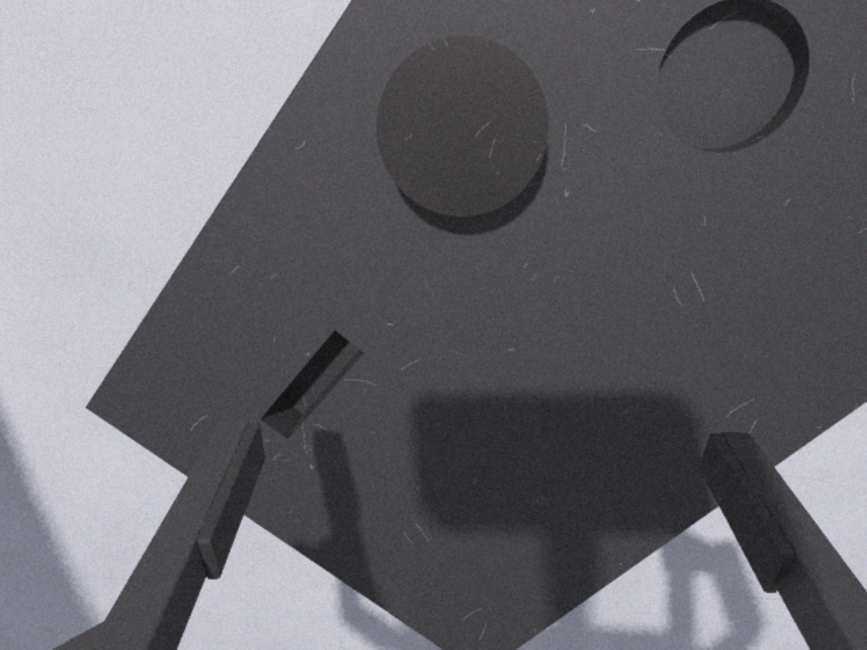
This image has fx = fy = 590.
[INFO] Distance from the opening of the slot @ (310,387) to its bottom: 1.5 cm
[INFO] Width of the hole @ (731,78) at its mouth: 3.2 cm
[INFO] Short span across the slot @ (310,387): 1.0 cm
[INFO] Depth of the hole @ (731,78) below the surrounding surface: 0.7 cm
